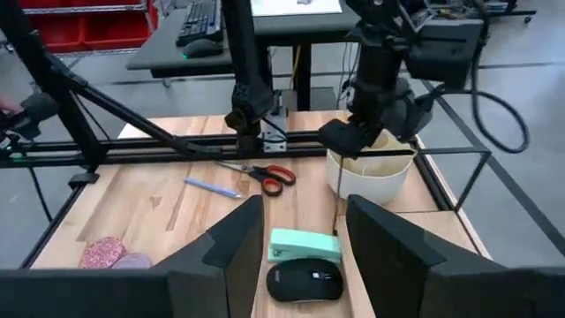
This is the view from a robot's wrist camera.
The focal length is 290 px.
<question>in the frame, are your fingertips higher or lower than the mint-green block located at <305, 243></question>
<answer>higher</answer>
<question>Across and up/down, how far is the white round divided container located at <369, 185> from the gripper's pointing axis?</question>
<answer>14.4 cm to the right; 16.3 cm down</answer>
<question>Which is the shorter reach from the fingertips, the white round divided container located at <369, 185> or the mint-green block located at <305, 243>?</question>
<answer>mint-green block</answer>
